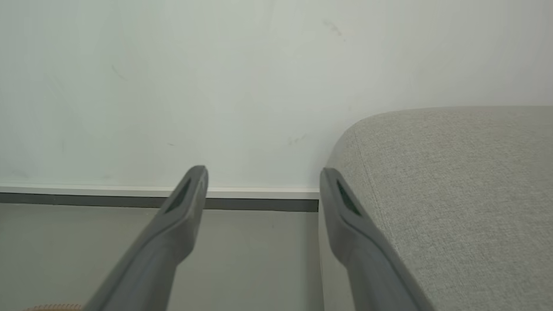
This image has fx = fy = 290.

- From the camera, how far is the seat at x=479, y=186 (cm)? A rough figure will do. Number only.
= 25
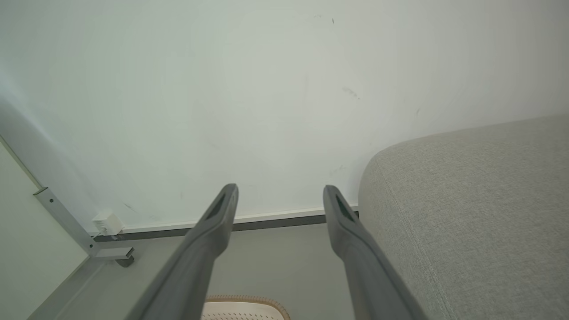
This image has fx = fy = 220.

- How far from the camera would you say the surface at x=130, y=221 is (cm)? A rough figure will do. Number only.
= 93
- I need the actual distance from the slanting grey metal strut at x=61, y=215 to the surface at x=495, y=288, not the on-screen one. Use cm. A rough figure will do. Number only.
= 114
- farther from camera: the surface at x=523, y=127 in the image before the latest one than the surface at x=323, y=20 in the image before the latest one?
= no
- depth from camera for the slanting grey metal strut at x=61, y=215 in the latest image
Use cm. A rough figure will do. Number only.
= 74
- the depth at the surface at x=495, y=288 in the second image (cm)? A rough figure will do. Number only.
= 18
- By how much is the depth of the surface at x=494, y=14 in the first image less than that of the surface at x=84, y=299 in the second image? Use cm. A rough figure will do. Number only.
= 28
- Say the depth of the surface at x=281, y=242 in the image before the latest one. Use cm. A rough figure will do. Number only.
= 66
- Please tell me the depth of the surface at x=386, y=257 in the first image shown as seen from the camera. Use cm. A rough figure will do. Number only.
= 7
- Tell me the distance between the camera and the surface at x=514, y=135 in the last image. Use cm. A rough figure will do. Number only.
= 33
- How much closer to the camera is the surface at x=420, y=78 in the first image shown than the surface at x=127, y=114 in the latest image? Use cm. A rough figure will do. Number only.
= 13
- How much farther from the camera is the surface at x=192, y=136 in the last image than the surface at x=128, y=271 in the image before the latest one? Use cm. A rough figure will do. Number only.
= 61
